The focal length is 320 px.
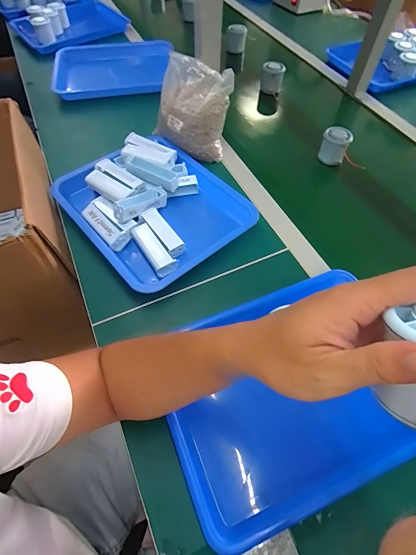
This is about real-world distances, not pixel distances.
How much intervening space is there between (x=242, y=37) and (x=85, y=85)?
51.0 cm

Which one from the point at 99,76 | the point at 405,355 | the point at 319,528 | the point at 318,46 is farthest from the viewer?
the point at 318,46

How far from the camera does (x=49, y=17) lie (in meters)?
1.006

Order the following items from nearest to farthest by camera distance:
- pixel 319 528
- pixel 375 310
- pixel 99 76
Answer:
1. pixel 375 310
2. pixel 319 528
3. pixel 99 76

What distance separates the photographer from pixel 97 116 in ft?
2.782

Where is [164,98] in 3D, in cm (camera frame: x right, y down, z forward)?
(-8.6, -35.7, 63.4)

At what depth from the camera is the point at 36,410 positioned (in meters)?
0.267

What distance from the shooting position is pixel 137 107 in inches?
34.00

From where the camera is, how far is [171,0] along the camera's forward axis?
1.872 metres

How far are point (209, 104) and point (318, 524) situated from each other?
670mm

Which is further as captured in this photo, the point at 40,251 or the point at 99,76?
the point at 99,76

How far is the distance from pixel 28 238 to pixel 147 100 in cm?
59.5

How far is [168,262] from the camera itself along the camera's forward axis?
508 millimetres

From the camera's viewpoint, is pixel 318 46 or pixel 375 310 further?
pixel 318 46

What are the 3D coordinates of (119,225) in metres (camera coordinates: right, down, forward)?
(-0.156, -0.092, 0.559)

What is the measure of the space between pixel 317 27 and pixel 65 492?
1668 millimetres

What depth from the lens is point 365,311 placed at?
176 millimetres

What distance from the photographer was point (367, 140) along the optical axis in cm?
141.3

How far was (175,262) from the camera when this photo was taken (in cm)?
52.0

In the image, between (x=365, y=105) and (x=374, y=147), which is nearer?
(x=365, y=105)

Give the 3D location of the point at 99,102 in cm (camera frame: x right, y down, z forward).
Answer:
(-28.7, -46.0, 83.8)

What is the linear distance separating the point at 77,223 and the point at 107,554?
51.2 centimetres

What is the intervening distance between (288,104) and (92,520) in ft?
6.739
